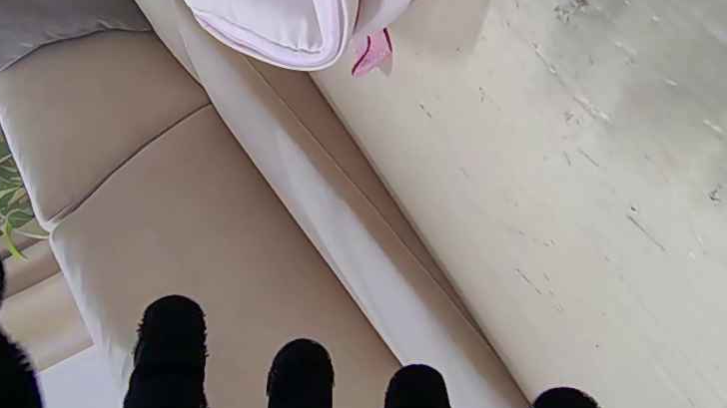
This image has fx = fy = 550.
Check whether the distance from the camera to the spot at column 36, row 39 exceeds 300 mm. Yep
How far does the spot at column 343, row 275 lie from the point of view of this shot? 486 mm
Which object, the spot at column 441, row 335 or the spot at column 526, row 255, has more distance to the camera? The spot at column 441, row 335
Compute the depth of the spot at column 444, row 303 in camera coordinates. 471 mm
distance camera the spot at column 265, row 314 460 mm
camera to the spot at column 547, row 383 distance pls 409 mm
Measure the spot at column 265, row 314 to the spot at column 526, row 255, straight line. 227 mm
